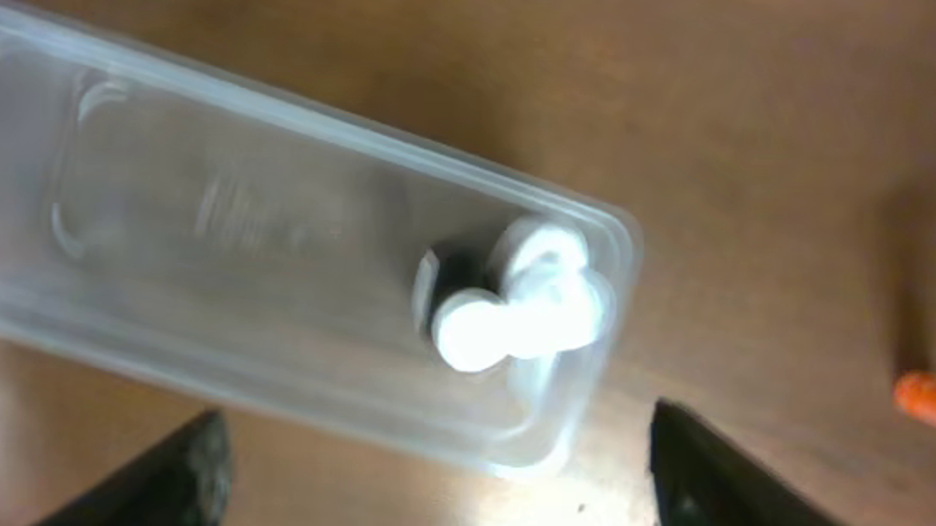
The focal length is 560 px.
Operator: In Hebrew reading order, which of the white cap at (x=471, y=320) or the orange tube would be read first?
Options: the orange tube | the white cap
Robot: the orange tube
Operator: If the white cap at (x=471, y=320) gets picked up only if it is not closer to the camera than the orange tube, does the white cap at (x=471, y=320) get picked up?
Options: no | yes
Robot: no
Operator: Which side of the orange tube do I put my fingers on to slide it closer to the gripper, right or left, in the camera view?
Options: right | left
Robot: right
